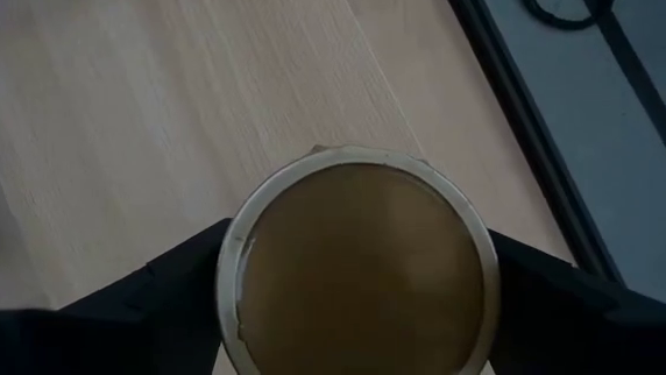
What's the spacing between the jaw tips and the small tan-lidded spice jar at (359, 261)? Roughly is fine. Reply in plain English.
It measures 3 centimeters.
